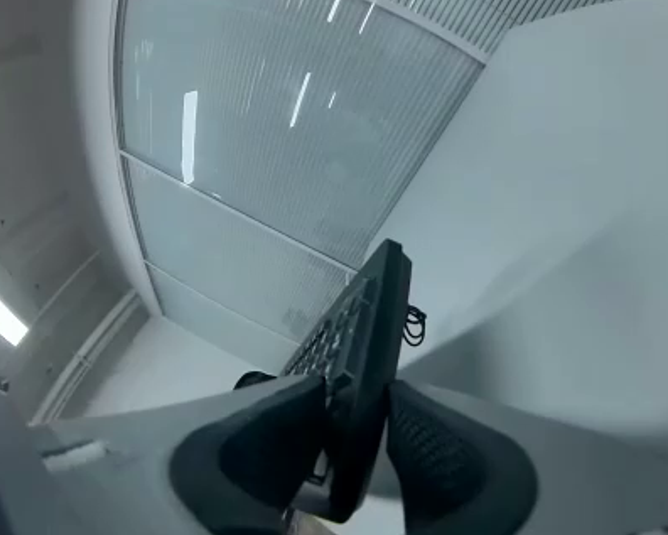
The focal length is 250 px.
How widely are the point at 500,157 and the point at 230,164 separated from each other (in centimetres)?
112.6

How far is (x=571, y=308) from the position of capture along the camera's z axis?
0.145 m

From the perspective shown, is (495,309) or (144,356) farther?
(144,356)

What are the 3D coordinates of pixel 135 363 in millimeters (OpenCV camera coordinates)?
(-2430, 1193, 2646)

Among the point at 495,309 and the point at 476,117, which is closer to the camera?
the point at 495,309

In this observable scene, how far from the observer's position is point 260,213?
1.266 meters

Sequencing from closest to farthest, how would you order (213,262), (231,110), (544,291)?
(544,291), (231,110), (213,262)

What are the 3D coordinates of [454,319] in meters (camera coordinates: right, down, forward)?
(0.149, 0.067, 0.295)

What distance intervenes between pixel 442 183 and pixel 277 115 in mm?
704

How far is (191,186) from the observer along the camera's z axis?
1.283 m

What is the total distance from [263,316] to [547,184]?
2.013 meters

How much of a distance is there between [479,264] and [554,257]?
0.373ft

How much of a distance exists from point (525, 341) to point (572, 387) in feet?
0.200

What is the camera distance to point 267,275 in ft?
5.294

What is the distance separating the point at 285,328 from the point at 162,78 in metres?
1.804

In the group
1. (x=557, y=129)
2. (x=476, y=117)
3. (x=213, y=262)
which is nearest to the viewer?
(x=557, y=129)

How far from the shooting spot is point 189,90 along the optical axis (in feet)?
2.950

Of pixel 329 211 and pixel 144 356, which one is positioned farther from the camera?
pixel 144 356

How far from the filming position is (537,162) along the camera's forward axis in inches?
9.62

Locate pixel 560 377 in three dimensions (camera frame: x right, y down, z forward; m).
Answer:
(0.154, 0.079, 0.131)

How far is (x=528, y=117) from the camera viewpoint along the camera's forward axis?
0.945 ft

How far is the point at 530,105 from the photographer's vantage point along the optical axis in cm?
29.3

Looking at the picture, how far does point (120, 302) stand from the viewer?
265.6 centimetres
